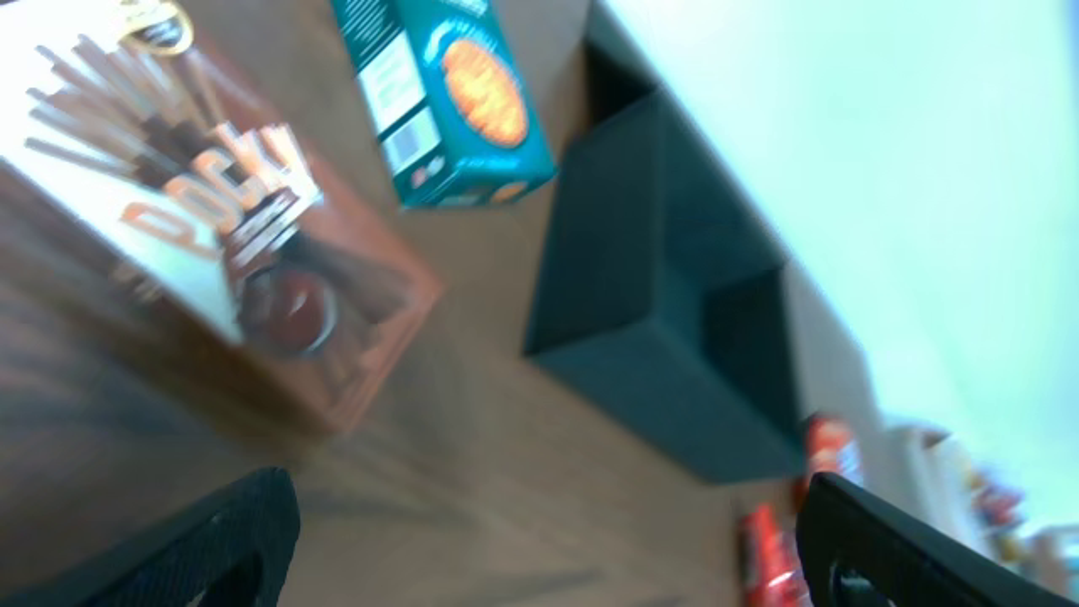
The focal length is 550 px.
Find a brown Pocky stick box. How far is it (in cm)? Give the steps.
Pixel: (155, 149)
Edges: (111, 279), (278, 120)
Apparent span = sqrt((278 - 111)^2 + (279 - 120)^2) = 231 px
Physical span: about 7.3 cm
Depth = focal length * physical span / apparent span = 550 * 7.3 / 231 = 17.4 cm
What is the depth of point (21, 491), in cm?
13.5
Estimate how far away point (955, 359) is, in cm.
97.7
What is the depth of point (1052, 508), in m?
1.387
